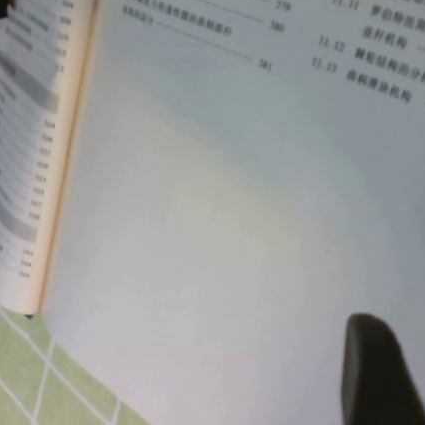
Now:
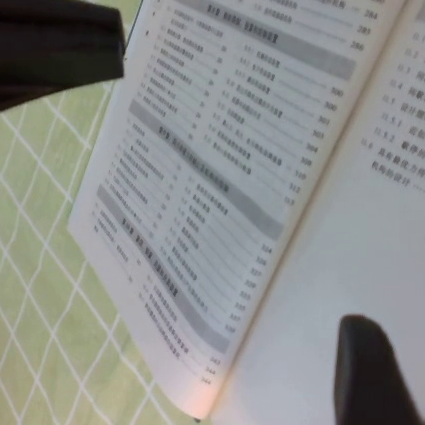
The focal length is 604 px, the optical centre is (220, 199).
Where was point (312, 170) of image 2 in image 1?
[74, 29]
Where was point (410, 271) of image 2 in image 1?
[172, 112]
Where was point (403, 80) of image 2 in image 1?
out of view
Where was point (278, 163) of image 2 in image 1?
[46, 30]
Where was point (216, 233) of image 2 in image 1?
[9, 122]
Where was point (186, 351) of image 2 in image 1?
[1, 249]
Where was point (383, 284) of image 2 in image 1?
[153, 132]
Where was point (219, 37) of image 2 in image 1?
out of view
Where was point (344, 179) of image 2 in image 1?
[105, 33]
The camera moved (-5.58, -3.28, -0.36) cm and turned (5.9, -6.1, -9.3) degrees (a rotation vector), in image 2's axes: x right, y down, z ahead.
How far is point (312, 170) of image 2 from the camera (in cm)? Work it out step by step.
In image 1: (74, 29)
Lens distortion: small
Without the rotation = (74, 29) rotated by (-5.9, 6.1, 9.3) degrees = (166, 81)
Disparity in x = 166 - 312 = -146 px
Pixels from centre = 166 - 220 = -54 px
Depth = (focal length * move right - pixels from centre * move ahead) / disparity = (604 * (-5.58) - (-54) * (-0.36)) / (-146) = (-3370.32 - 19.44) / (-146) = -3389.76 / (-146) = 23.2 cm
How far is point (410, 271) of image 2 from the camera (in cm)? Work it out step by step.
In image 1: (172, 112)
Lens distortion: small
Without the rotation = (172, 112) rotated by (-5.9, 6.1, 9.3) degrees = (246, 173)
Disparity in x = 246 - 410 = -164 px
Pixels from centre = 246 - 220 = 26 px
Depth = (focal length * move right - pixels from centre * move ahead) / disparity = (604 * (-5.58) - 26 * (-0.36)) / (-164) = (-3370.32 - (-9.36)) / (-164) = -3360.96 / (-164) = 20.5 cm
